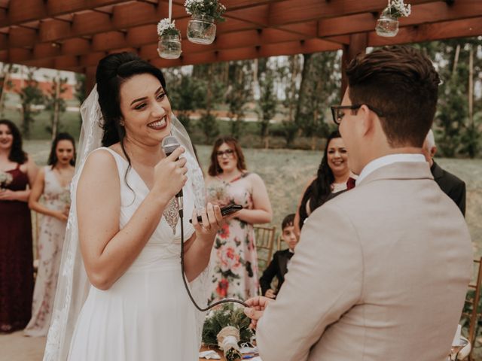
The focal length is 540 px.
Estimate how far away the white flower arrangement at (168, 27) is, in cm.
324.6
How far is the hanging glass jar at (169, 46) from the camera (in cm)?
326.6
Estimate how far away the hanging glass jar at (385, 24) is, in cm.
320.5
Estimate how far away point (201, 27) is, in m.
3.08
